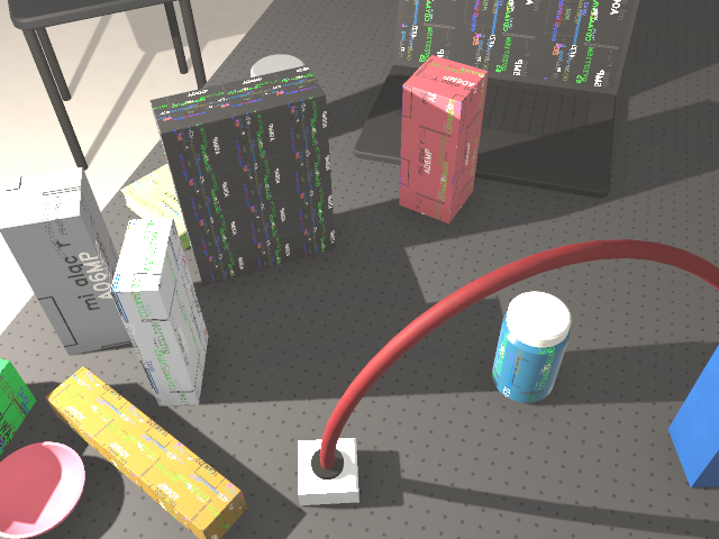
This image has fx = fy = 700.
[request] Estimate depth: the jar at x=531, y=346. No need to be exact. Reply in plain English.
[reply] The jar at x=531, y=346 appears at a camera distance of 633 millimetres.
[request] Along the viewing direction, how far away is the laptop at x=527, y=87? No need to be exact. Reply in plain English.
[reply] The laptop at x=527, y=87 has a depth from the camera of 1054 millimetres.
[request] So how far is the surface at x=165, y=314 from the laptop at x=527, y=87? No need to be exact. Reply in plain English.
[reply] The vector from the surface at x=165, y=314 to the laptop at x=527, y=87 has a length of 693 millimetres.
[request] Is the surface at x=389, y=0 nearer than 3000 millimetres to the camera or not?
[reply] Yes
